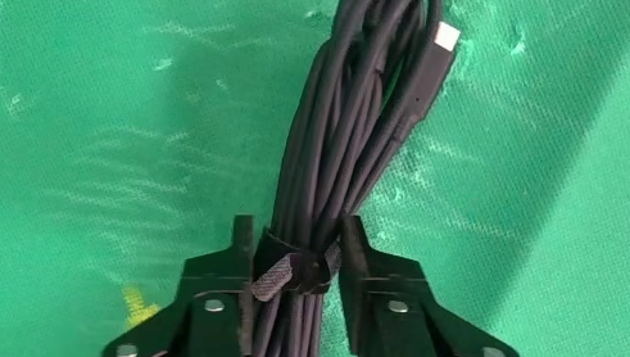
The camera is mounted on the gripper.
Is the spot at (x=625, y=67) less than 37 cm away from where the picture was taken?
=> yes
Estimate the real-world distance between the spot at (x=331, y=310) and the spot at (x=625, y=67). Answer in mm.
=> 120 mm
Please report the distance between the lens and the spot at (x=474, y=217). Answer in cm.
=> 18.6 cm
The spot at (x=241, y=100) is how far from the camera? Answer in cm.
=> 17.6 cm
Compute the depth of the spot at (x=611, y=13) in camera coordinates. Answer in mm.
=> 183 mm
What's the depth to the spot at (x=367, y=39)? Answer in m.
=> 0.152 m
